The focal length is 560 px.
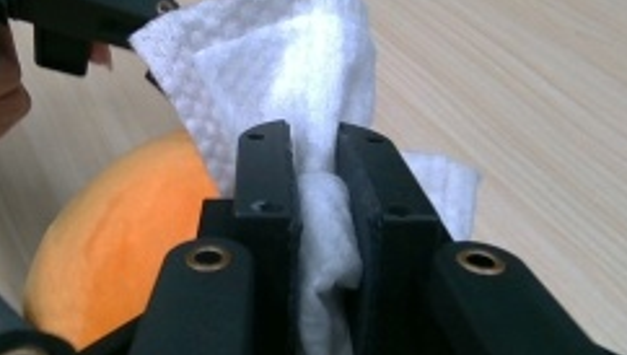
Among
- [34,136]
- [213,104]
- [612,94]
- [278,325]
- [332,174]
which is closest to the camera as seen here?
[278,325]

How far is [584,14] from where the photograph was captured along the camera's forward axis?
1.212ft

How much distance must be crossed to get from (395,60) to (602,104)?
0.11 m

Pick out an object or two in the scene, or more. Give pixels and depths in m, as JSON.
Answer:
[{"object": "ball", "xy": [123, 234], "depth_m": 0.110}, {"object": "wipe", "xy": [288, 63], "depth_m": 0.128}]

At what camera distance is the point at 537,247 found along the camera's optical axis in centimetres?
25.8

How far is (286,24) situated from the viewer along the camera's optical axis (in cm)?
13.4

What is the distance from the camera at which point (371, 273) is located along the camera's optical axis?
0.08 meters

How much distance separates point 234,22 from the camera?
13.2 centimetres

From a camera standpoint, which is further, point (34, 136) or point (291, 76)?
point (34, 136)

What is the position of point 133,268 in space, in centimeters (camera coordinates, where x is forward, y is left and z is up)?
(10.8, 3.5, -1.8)

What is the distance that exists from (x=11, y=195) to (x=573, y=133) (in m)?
0.28

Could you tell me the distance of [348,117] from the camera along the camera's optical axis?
0.12 m

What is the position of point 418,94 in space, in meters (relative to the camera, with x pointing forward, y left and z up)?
(0.314, -0.057, 0.046)

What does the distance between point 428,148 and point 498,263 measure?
0.22m

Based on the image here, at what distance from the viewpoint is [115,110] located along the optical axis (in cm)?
29.4

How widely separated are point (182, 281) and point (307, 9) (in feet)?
0.29

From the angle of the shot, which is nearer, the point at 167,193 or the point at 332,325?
the point at 332,325

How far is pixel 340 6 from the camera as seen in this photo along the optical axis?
13.5cm
